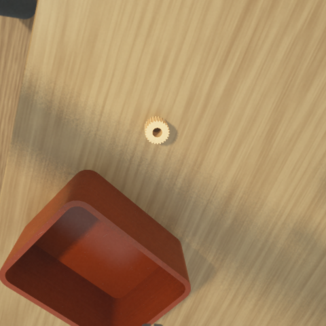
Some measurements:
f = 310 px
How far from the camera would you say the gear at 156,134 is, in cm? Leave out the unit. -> 36.3
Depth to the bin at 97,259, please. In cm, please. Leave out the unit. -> 43.1
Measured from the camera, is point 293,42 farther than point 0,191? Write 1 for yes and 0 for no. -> 0
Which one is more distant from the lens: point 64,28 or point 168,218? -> point 168,218
